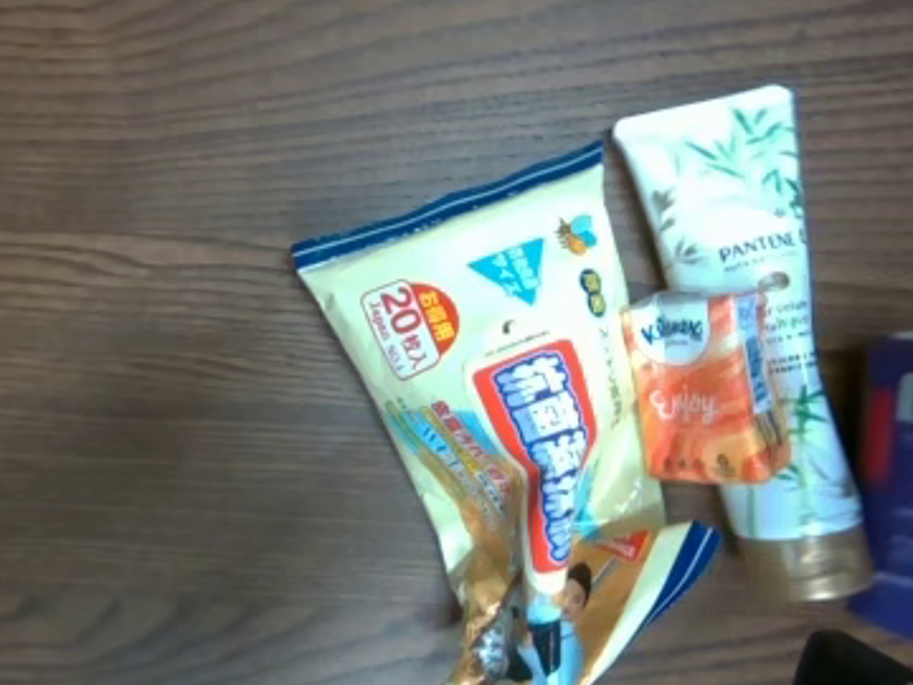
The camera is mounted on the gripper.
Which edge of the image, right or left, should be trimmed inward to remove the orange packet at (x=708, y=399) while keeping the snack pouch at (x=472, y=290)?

right

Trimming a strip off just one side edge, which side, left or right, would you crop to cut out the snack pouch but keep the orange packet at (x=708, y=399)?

left

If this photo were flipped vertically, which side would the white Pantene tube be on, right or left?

right

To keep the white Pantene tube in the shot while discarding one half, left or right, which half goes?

left

